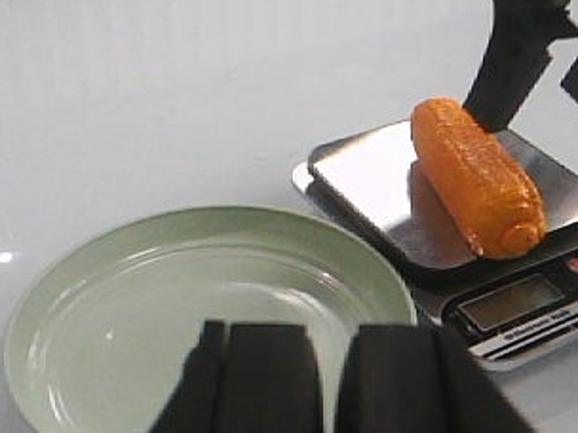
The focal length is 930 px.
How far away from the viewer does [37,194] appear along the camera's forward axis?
24.15 inches

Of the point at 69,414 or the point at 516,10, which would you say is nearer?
the point at 516,10

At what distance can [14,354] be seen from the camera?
0.451 meters

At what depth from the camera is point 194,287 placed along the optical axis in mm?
515

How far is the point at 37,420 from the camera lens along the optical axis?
0.419m

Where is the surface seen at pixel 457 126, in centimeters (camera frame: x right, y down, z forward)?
(9.5, -5.1, 52.1)

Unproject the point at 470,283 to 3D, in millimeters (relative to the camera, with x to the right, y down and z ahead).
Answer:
(95, 35, 487)

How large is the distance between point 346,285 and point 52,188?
226 millimetres

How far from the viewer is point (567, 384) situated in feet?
1.522

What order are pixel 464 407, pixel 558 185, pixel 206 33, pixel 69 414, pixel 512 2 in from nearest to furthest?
pixel 464 407 < pixel 512 2 < pixel 69 414 < pixel 558 185 < pixel 206 33

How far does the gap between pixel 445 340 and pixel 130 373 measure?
1.227ft

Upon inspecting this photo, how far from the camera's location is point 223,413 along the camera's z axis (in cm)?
9.4

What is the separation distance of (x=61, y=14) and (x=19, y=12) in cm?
4.0

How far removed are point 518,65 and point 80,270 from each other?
0.254 metres

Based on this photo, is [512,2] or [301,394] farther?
[512,2]

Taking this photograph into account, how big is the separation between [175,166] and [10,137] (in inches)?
5.11

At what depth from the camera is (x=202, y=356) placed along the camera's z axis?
10.4 cm

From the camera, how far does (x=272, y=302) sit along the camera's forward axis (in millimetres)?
504

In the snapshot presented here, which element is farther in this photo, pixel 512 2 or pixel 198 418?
pixel 512 2

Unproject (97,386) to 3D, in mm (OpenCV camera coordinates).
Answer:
(-91, 81, 456)

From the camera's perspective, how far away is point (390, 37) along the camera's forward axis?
80.9 centimetres

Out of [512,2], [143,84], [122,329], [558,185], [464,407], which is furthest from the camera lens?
[143,84]

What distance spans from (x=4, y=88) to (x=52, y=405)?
0.370m
